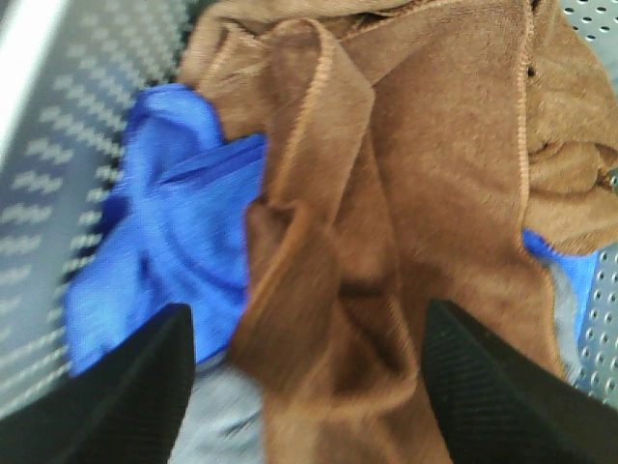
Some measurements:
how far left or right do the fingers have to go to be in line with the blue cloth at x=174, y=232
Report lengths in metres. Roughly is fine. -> left by 0.05
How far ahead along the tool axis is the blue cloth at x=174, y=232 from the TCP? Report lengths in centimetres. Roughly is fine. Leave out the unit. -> 8
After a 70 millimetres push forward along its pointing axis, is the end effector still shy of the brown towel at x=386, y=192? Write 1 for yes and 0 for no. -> 1
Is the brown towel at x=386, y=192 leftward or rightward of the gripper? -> right
